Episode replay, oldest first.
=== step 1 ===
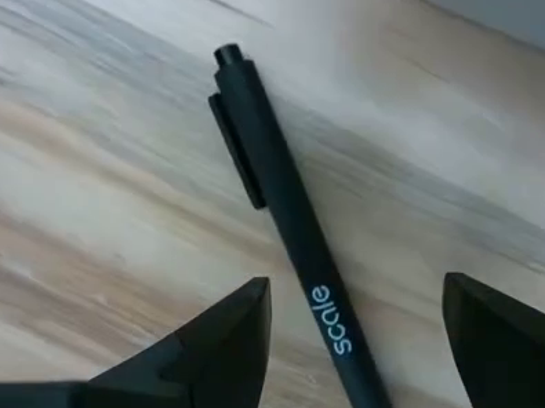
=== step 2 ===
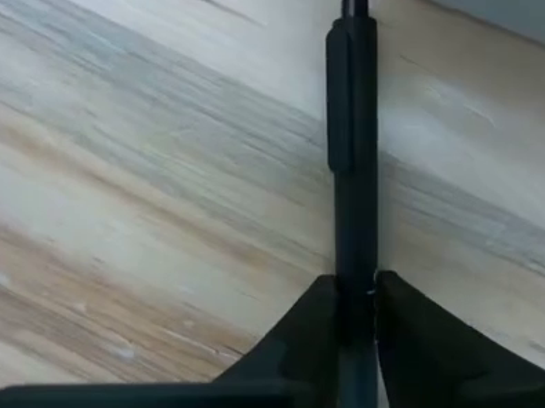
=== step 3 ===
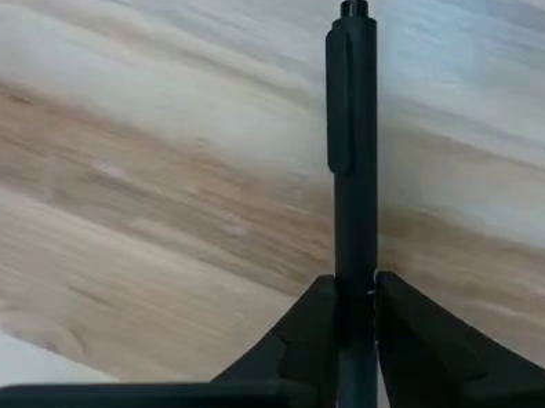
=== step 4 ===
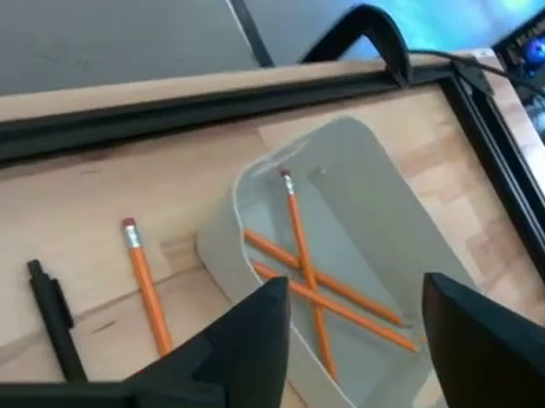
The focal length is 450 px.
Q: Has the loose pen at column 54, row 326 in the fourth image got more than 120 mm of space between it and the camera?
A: Yes.
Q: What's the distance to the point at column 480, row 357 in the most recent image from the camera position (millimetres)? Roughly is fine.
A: 73 mm.
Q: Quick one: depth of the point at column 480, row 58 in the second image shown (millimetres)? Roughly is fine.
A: 92 mm.
